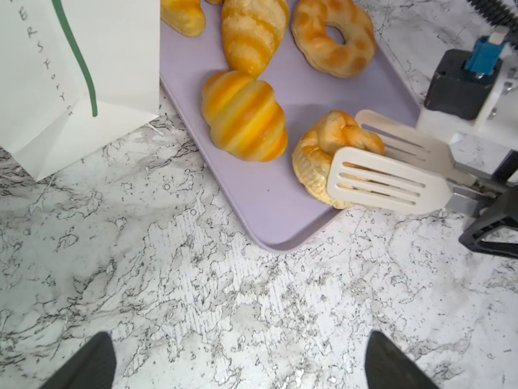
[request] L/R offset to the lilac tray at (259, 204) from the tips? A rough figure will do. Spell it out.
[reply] two centimetres right
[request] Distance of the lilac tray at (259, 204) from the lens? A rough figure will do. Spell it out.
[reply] twenty-eight centimetres
